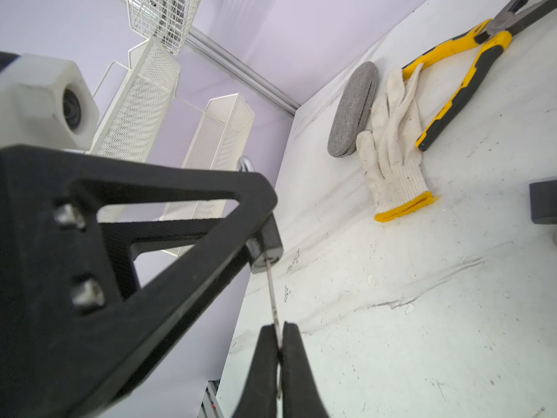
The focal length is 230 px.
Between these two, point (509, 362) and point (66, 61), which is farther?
point (509, 362)

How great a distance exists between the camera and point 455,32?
0.296m

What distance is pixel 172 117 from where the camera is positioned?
0.548 m

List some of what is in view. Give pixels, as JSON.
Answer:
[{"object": "key", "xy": [272, 296]}]

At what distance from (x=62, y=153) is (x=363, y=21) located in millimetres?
561

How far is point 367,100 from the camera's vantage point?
1.246ft

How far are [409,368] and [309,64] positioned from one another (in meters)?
0.600

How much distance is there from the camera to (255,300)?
51.0 cm

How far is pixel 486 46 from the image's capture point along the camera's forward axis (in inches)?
9.32

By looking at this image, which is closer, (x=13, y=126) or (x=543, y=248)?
(x=13, y=126)

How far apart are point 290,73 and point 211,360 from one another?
0.707 metres

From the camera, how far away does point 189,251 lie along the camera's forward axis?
0.229ft

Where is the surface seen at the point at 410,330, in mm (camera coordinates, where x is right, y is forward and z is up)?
(126, 228, -108)

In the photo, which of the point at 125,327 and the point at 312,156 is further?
the point at 312,156

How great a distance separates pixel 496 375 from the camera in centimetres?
17.0

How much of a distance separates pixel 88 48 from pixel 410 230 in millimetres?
674

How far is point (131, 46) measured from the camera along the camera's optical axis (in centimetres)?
51.5

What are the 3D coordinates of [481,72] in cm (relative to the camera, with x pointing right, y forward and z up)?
(21.0, 23.9, 13.2)
